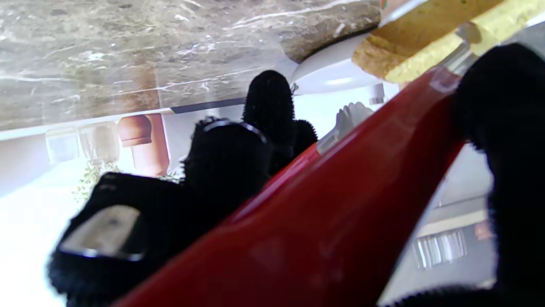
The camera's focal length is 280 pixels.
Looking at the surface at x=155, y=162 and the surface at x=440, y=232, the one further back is the surface at x=440, y=232.
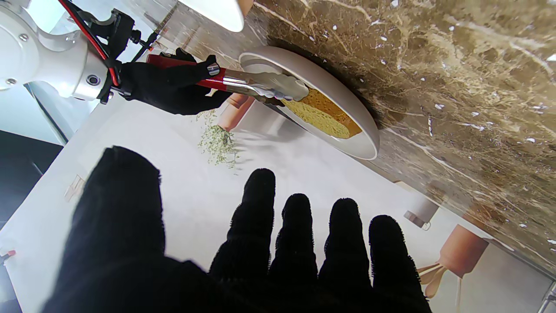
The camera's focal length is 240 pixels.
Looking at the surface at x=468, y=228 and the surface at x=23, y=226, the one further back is the surface at x=23, y=226.
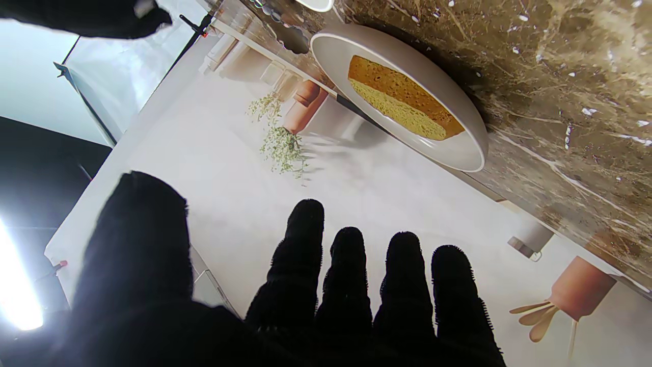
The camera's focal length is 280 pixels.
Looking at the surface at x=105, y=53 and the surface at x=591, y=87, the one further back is the surface at x=105, y=53.
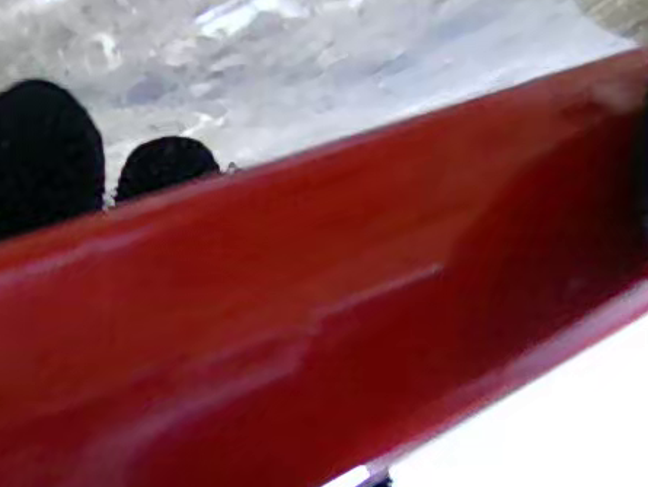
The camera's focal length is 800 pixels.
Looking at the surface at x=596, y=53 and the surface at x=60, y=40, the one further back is the surface at x=596, y=53.
